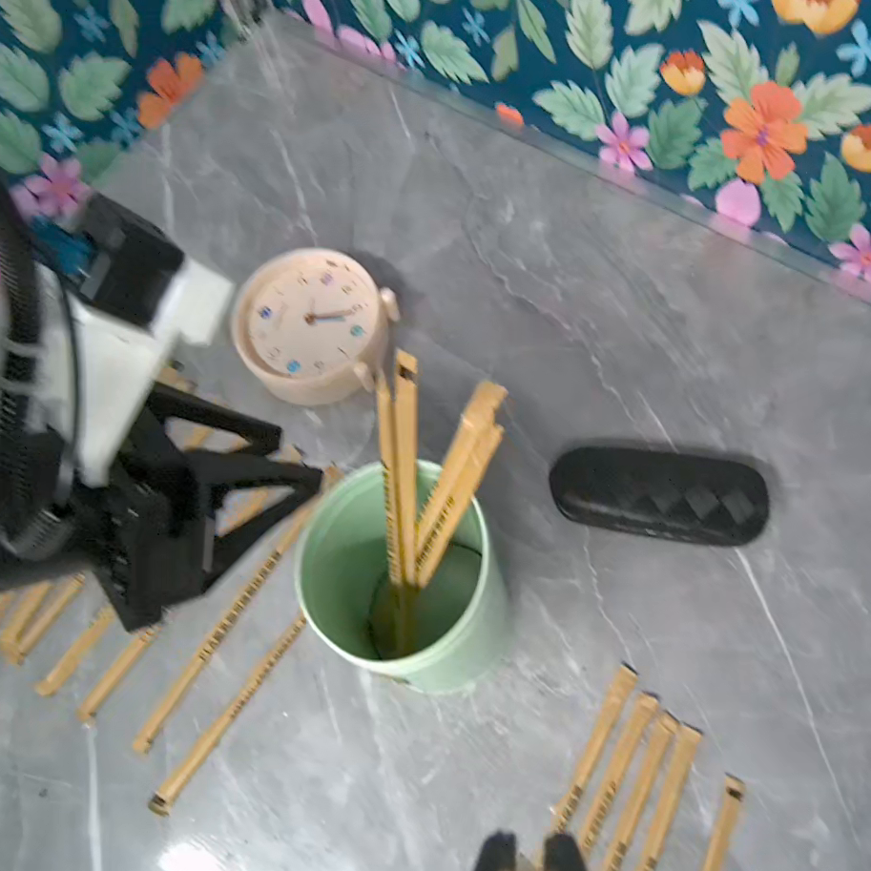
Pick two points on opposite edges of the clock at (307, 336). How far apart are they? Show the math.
Actual span ≈ 13.5 cm
Edges: (288, 400), (335, 251)
Span in pixels = √((335 − 288)² + (400 − 251)²) = 156 px
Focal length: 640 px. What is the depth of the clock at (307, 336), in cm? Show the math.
Depth = focal length × actual span / span in pixels = 640 × 13.5 / 156 = 55.4 cm
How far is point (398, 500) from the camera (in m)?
0.36
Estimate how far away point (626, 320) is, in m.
0.57
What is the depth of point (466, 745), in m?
0.46
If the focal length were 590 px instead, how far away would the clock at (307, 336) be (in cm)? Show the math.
Depth = focal length × actual span / span in pixels = 590 × 13.5 / 156 = 51.1 cm
